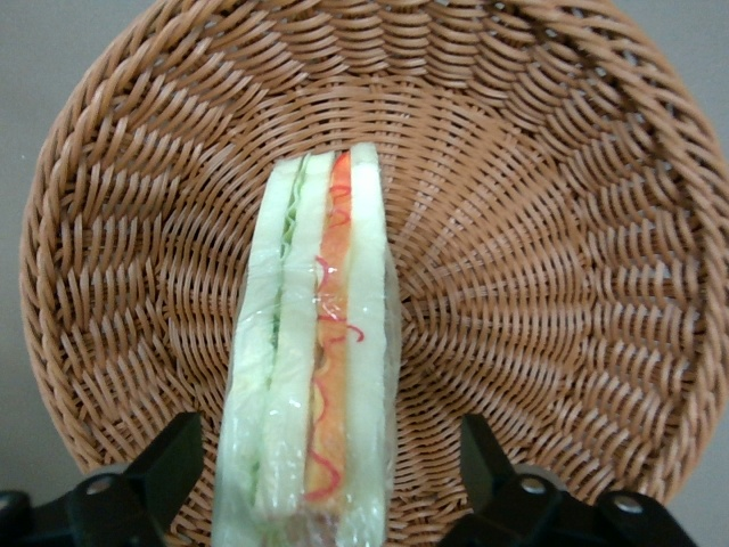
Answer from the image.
Prompt: Tell me how far into the scene the spot at pixel (x=336, y=212) sits, measured from the camera. Answer in a sentence.
Response: Its depth is about 0.162 m.

Prompt: Which of the spot at pixel (x=204, y=233) and the spot at pixel (x=463, y=440) is at the greater distance from the camera? Answer in a sentence.
Response: That's the spot at pixel (x=204, y=233).

Prompt: Tell me if the spot at pixel (x=93, y=382) is beyond 0.1 m from the camera. True or false?
Response: true

